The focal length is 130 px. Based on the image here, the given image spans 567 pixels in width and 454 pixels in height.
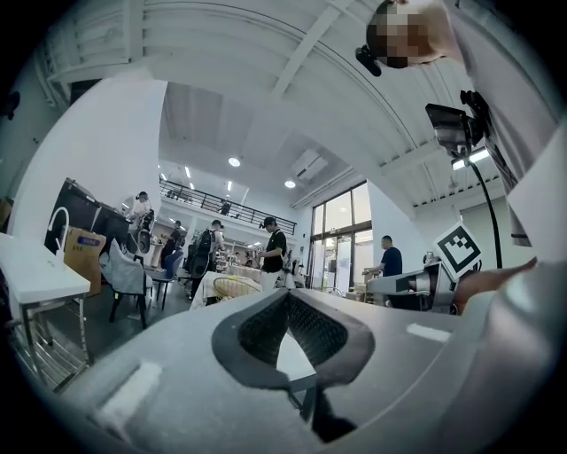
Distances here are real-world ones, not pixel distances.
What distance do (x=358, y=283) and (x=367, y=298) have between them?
1079mm

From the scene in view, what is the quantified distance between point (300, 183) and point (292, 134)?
2627 millimetres

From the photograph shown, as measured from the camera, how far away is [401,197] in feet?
7.192

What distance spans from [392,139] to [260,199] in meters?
6.806

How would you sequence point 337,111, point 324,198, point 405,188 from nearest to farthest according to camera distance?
point 337,111, point 405,188, point 324,198

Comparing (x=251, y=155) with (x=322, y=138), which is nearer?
(x=322, y=138)

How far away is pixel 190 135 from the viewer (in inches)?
191.38

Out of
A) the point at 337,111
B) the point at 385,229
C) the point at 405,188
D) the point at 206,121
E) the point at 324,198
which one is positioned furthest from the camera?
the point at 324,198

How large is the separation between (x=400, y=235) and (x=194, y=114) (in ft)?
27.665

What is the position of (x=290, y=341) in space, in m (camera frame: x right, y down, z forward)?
(0.028, 0.670, 0.606)

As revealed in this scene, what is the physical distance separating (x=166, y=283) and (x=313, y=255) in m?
5.578

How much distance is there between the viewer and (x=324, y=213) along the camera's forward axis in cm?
637.3

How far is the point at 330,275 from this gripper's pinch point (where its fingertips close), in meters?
5.529

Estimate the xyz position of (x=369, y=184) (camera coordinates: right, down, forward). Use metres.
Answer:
(2.978, -1.352, 4.142)

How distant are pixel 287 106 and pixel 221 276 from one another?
6.716 feet

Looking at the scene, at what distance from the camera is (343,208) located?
5416 millimetres

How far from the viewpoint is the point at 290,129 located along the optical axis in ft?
14.771

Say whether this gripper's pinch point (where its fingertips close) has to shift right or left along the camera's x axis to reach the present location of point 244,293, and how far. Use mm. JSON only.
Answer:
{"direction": "left", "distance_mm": 435}

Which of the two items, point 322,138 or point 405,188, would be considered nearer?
point 322,138

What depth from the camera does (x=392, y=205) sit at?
3.253 metres

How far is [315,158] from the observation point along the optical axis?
16.430 feet

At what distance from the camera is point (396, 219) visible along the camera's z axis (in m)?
3.057

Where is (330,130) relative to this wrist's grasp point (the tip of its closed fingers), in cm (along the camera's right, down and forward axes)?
(51.7, -113.9, 122.8)

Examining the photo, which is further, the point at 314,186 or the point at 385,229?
the point at 314,186

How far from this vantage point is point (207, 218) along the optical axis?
560.4cm

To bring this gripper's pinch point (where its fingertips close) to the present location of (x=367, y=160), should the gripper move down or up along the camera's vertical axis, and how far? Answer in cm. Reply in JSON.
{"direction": "up", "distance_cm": 97.1}

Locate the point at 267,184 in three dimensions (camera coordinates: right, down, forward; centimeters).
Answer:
(-102.4, -217.9, 734.9)
